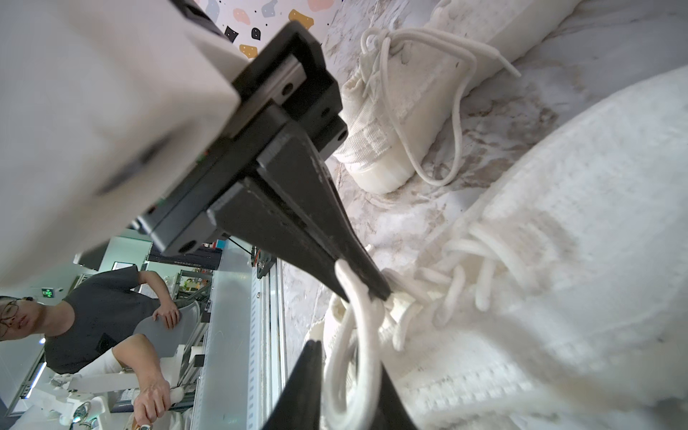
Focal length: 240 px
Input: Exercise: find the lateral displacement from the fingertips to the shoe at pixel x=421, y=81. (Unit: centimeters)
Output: Right 5.5 cm.
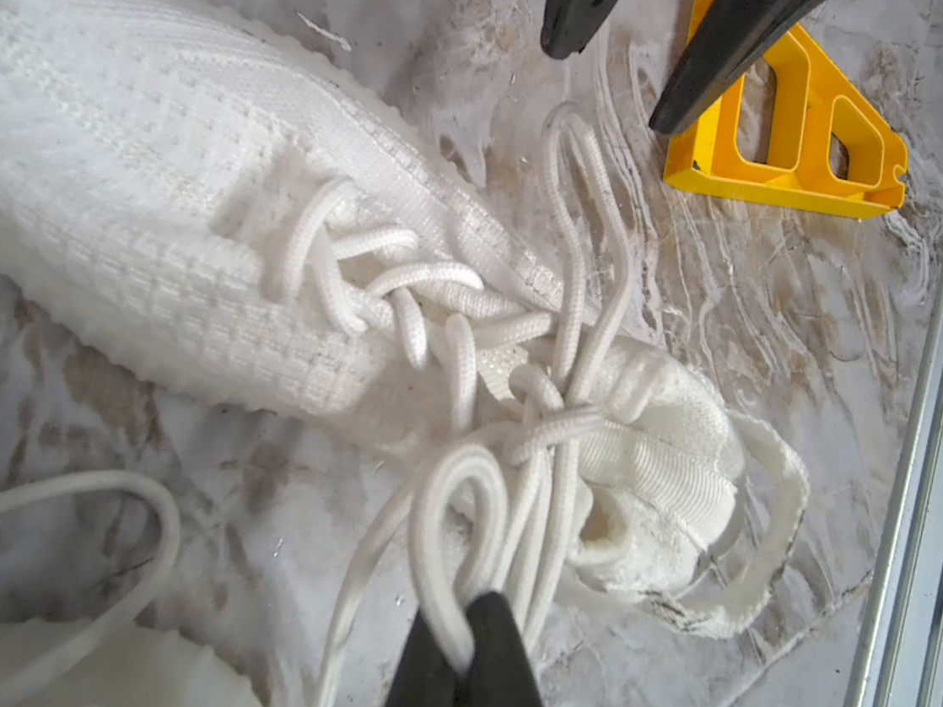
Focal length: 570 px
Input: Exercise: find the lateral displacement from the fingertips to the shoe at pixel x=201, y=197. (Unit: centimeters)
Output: Left 5.8 cm.
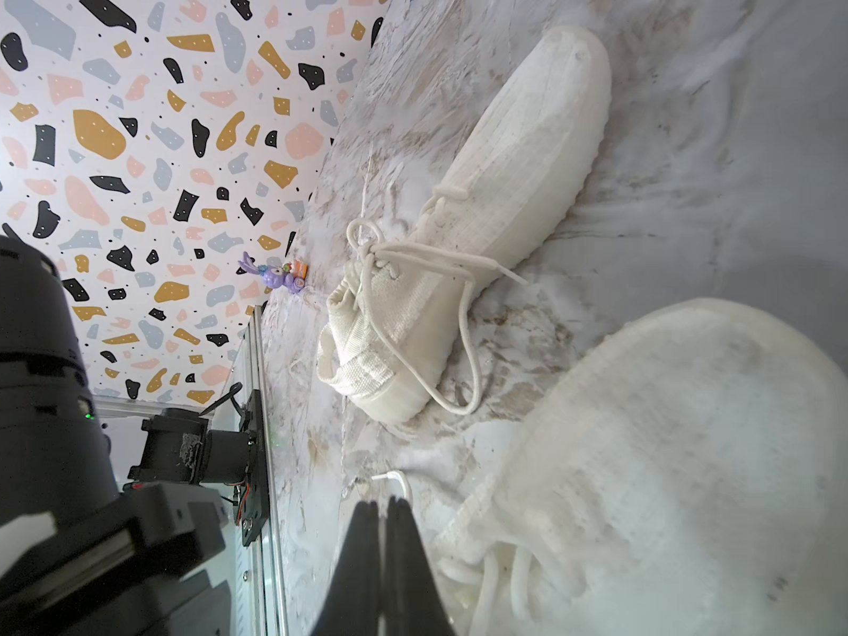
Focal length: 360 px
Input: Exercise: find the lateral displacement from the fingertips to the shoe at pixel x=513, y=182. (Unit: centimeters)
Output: Right 6.4 cm.
